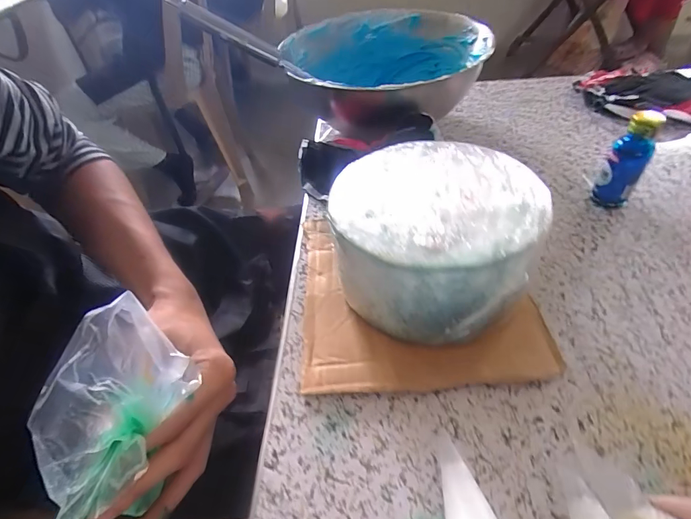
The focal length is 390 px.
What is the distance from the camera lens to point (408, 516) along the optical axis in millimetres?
212

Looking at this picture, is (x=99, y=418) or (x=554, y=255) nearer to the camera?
(x=99, y=418)

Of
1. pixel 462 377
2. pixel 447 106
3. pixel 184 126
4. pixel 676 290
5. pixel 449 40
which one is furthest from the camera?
pixel 184 126

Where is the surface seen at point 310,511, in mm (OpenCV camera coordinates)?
(-20, 142, 217)

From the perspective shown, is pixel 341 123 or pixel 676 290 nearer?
pixel 676 290

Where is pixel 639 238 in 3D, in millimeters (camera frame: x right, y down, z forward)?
(256, -18, 336)

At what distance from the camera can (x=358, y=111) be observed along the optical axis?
1.298 feet

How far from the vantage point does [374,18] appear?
0.523 meters

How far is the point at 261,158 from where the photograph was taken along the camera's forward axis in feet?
5.247

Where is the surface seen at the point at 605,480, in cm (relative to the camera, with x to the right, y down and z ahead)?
(14.0, 11.9, 20.8)

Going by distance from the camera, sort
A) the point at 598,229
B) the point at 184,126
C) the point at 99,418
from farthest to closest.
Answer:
the point at 184,126, the point at 598,229, the point at 99,418

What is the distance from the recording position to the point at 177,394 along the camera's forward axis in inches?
8.68

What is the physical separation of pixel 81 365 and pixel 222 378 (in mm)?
94

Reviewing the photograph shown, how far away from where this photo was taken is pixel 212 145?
1586 millimetres

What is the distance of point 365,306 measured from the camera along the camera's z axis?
0.278m

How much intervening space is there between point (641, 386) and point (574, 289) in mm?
81

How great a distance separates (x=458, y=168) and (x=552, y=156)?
21.1 centimetres

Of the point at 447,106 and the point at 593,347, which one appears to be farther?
the point at 447,106

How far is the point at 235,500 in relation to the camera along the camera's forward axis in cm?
41.2

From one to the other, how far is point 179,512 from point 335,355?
0.271 m

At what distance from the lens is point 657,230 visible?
0.341 metres

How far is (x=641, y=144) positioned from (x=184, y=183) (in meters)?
1.439

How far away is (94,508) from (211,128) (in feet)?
5.052
